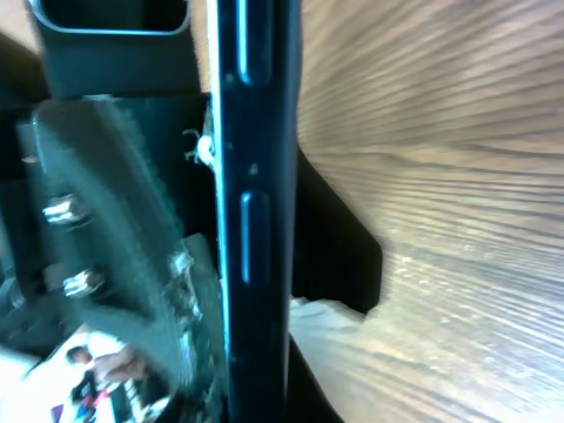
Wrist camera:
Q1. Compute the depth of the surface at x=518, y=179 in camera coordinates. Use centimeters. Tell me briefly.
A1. It's 21.0 centimetres away.

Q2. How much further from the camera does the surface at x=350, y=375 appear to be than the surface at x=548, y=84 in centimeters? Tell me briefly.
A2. by 18.1 centimetres

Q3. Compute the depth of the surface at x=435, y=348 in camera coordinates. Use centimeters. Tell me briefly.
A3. The surface at x=435, y=348 sits about 27.7 centimetres away.

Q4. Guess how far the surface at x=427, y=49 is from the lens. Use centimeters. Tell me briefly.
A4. Close to 24.3 centimetres.

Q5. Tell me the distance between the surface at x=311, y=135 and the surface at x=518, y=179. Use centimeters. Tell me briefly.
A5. Just about 18.7 centimetres.

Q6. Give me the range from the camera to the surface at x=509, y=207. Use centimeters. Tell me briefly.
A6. Around 21.7 centimetres.

